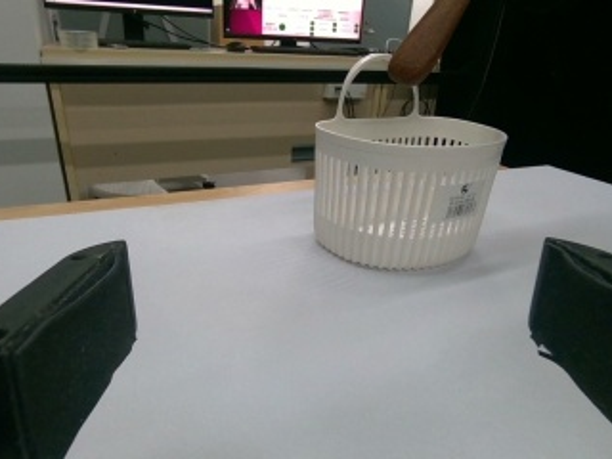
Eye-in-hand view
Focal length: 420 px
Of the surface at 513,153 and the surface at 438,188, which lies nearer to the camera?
the surface at 438,188
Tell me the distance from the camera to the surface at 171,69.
40.1 inches
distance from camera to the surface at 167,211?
16.6 inches
